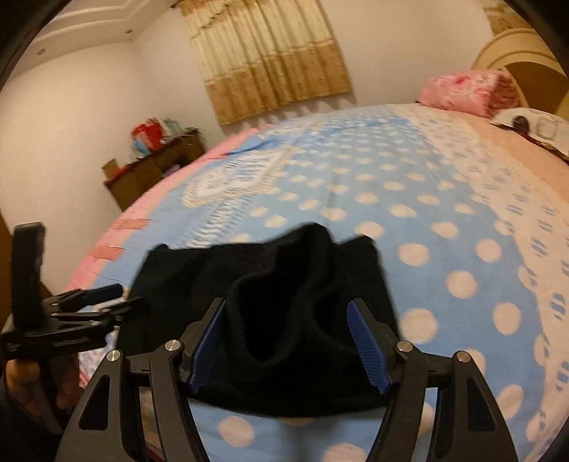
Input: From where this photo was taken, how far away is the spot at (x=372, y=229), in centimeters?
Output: 23.6 cm
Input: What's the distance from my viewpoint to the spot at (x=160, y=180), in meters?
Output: 1.813 m
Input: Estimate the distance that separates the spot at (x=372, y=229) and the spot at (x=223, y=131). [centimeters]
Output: 259.5 cm
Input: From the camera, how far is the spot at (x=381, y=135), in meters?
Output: 0.512 m
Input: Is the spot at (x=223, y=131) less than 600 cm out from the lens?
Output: yes
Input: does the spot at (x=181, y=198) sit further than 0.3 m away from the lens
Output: yes
